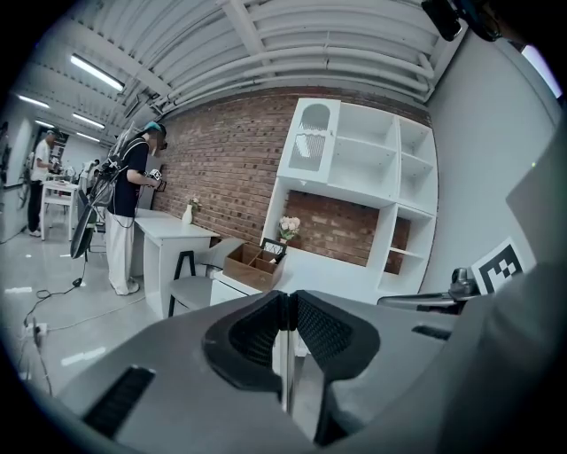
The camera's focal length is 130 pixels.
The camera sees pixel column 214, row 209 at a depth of 1278 millimetres.
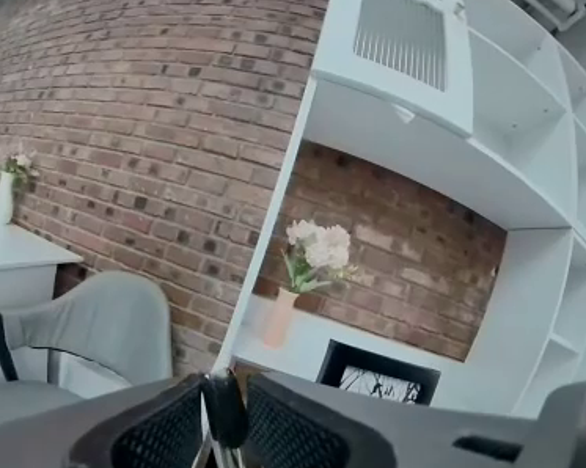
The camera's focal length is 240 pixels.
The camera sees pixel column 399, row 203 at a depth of 716 millimetres.
